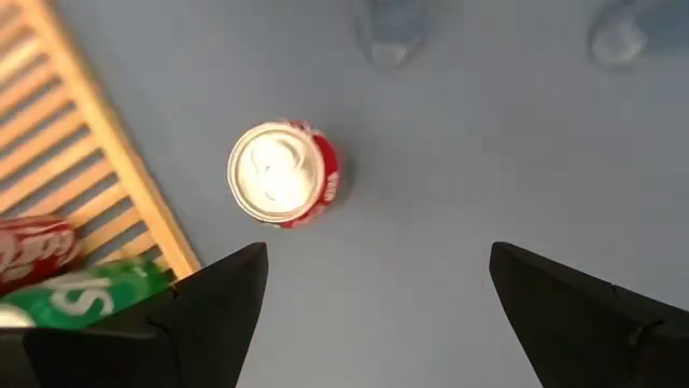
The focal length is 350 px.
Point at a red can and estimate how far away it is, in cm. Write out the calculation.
Position in the image: (284, 174)
Edge pixels: (227, 174), (340, 174)
Apparent size = 340 - 227 = 113 px
Real size ~ 6.3 cm
Depth = focal length * real size / apparent size = 350 * 6.3 / 113 = 19.5 cm
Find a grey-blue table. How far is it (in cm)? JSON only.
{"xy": [452, 162], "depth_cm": 28.9}
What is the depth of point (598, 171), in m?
0.274
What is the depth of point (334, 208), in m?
0.305
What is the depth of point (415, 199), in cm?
29.5
